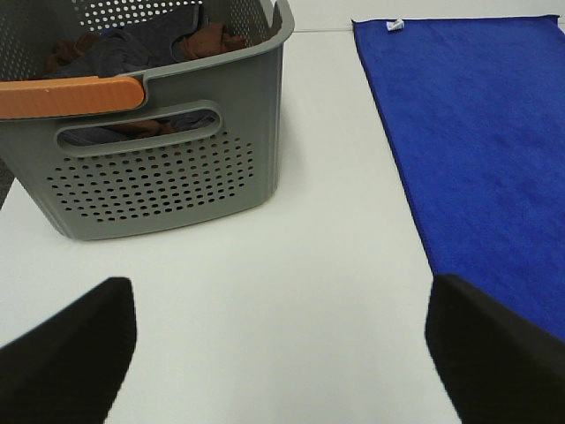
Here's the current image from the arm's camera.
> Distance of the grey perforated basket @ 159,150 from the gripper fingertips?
26.3 centimetres
